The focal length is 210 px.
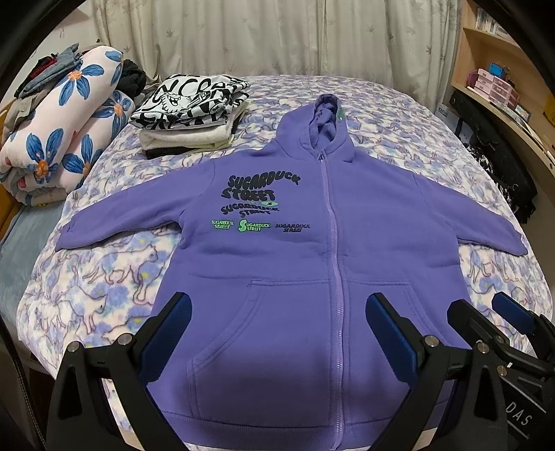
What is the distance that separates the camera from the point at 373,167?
1.420ft

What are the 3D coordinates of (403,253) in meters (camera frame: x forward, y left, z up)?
(0.302, -0.208, -0.029)

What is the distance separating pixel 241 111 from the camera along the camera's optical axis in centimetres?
59.4

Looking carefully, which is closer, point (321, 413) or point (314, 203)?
point (321, 413)

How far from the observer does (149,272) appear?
0.300 meters

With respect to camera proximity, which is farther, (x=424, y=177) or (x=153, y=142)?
(x=153, y=142)

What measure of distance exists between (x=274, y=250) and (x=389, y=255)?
180 millimetres

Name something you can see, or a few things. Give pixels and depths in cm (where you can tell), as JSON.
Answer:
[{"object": "rolled floral quilt", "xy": [66, 132]}, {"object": "purple cat-print blanket", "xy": [103, 277], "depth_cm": 28.1}, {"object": "desk", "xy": [535, 138]}, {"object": "purple zip-up hoodie", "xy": [295, 222], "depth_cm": 33.3}]

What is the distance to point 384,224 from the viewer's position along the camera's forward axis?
33.6 cm

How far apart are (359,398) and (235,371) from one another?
0.143 metres

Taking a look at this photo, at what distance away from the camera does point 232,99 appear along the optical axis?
0.528m

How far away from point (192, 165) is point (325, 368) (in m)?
0.501

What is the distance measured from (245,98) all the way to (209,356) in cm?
64.8

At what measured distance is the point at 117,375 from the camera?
0.044m

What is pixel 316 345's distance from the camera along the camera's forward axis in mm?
219

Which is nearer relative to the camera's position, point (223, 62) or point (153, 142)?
point (153, 142)

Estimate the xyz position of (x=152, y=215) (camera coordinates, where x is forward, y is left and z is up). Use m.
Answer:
(0.340, 0.222, 0.034)

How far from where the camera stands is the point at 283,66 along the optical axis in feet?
3.435
